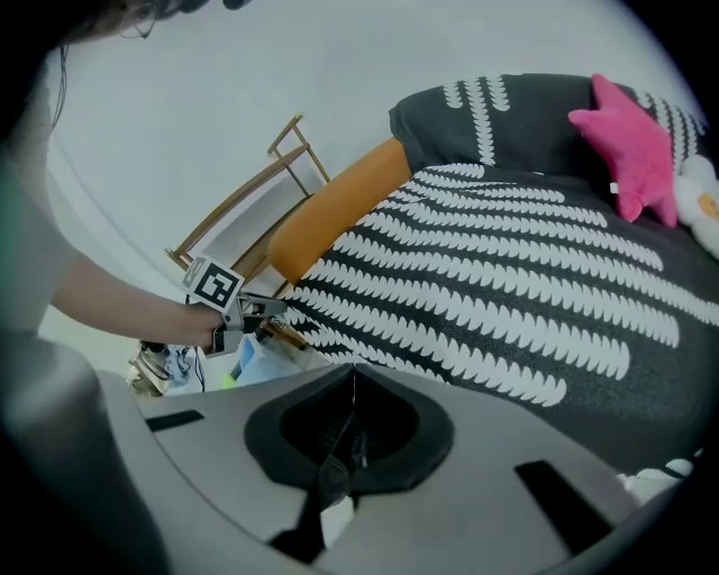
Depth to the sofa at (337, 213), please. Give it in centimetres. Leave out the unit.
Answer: 35.7
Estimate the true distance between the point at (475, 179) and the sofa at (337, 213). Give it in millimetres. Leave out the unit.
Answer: 421
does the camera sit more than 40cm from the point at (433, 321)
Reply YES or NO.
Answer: NO.
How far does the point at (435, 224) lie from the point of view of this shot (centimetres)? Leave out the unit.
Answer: 32.4
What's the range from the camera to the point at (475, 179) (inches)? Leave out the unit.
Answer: 15.5
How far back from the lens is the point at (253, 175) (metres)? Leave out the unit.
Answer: 0.740
